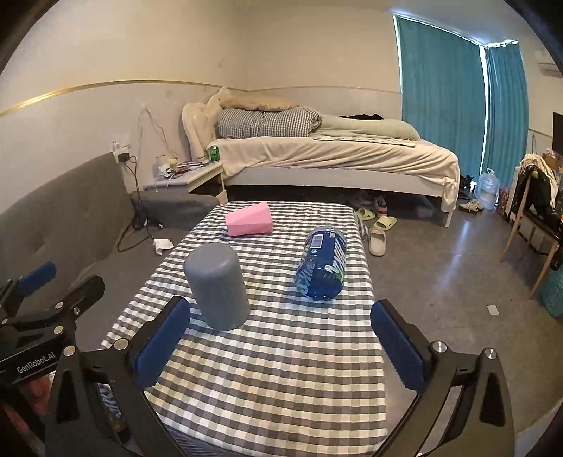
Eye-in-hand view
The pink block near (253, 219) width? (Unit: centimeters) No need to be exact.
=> Approximately 6 centimeters.
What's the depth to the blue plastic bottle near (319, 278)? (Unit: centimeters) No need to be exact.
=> It's 28 centimeters away.
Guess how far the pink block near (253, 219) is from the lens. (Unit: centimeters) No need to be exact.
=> The pink block near (253, 219) sits about 45 centimeters away.
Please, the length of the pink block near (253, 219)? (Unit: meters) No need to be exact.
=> 0.09 meters, roughly.
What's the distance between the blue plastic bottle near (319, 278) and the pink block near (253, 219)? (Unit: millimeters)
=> I get 221 millimeters.
